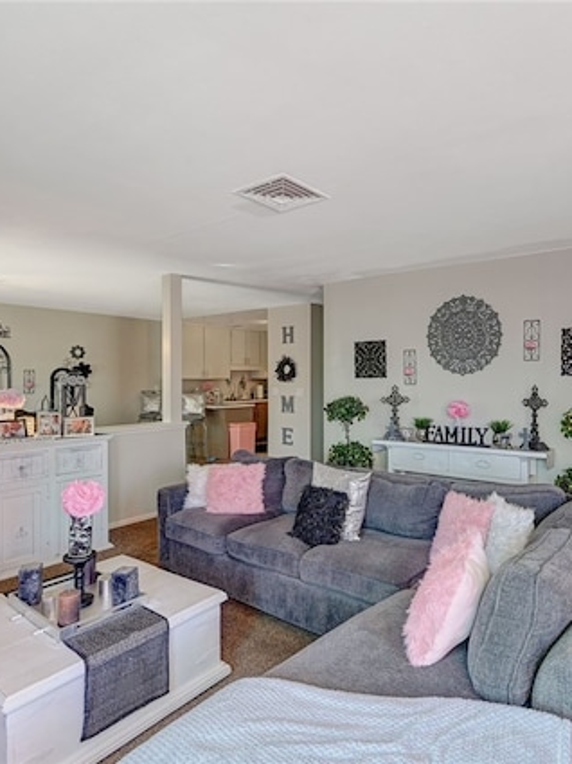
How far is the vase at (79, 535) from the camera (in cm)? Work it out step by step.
Endpoints: (80, 517), (79, 557)
Real size ≈ 17.7 cm
Apparent size = √((80 − 79)² + (557 − 517)²) = 40 px
Focal length ≈ 490 px
Depth = focal length × real size / apparent size = 490 × 17.7 / 40 = 216.8 cm
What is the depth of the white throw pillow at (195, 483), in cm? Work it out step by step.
Endpoints: (198, 463), (193, 508)
Real size ≈ 31.3 cm
Apparent size = √((198 − 193)² + (508 − 463)²) = 45 px
Depth = focal length × real size / apparent size = 490 × 31.3 / 45 = 340.8 cm
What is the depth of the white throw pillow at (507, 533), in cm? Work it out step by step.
Endpoints: (496, 493), (491, 574)
Real size ≈ 35.3 cm
Apparent size = √((496 − 491)² + (574 − 493)²) = 81 px
Depth = focal length × real size / apparent size = 490 × 35.3 / 81 = 213.5 cm
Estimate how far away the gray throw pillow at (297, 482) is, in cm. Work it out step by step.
Endpoints: (298, 457), (294, 512)
Real size ≈ 37.2 cm
Apparent size = √((298 − 294)² + (512 − 457)²) = 55 px
Depth = focal length × real size / apparent size = 490 × 37.2 / 55 = 331.4 cm
